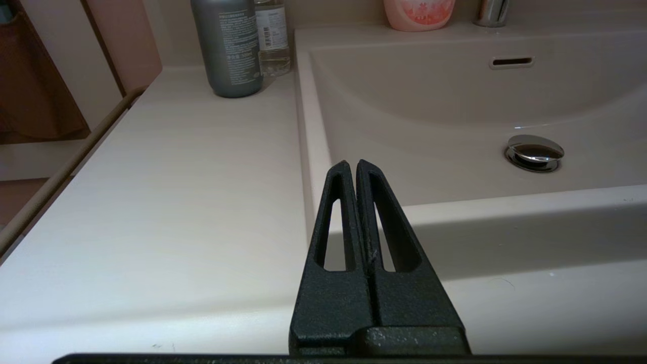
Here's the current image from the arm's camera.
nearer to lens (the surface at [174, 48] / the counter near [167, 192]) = counter near [167, 192]
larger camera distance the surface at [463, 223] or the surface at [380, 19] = surface at [380, 19]
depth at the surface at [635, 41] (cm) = 46
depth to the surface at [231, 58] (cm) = 40
